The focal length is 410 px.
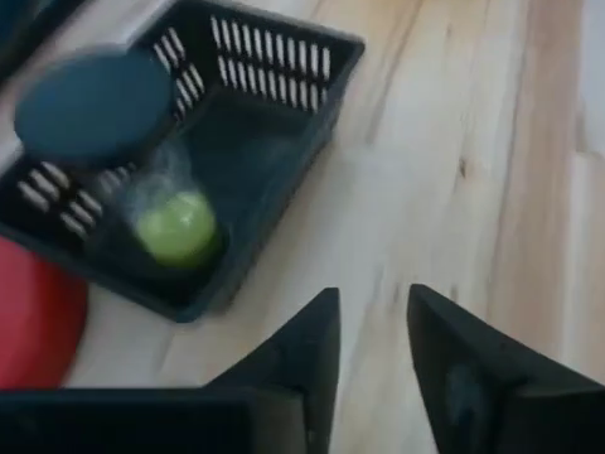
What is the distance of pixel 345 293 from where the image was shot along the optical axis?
0.193m

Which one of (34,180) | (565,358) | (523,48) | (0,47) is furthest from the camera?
(0,47)

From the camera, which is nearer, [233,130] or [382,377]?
[382,377]

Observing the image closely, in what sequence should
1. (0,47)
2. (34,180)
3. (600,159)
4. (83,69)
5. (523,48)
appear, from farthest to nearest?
(0,47)
(523,48)
(600,159)
(34,180)
(83,69)

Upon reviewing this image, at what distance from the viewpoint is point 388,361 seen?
17.6cm

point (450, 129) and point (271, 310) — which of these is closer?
point (271, 310)

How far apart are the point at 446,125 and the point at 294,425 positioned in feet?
0.725

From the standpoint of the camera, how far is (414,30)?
0.276 m

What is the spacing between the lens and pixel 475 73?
25.1 cm

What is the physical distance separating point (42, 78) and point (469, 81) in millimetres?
223

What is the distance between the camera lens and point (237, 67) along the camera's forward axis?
242 millimetres

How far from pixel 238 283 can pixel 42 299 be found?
0.277ft

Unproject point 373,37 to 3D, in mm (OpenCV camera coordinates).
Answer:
(49, -130, 277)

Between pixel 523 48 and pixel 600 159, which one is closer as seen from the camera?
pixel 600 159

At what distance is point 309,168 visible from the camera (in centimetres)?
22.1

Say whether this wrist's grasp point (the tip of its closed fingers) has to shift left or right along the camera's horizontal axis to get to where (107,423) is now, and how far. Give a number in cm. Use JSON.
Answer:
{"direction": "left", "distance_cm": 3.7}

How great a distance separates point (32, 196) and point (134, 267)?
0.053 m

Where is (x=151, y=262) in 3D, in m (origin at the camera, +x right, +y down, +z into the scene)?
(-0.070, 0.017, 0.200)

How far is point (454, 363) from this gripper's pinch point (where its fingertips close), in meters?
0.037

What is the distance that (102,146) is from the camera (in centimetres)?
11.7

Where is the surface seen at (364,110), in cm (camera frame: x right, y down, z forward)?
(3.8, -7.1, 24.7)

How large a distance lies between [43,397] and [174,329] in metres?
0.166

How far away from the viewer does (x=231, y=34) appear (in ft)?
0.746

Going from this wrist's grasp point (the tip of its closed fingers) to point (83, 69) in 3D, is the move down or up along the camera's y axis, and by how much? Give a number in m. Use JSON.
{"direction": "up", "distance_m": 0.068}

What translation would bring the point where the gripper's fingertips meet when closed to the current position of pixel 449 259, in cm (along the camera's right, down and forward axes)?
(5.2, -0.4, 8.7)

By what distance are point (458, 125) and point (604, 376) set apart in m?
0.148

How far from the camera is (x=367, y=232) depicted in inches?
8.15
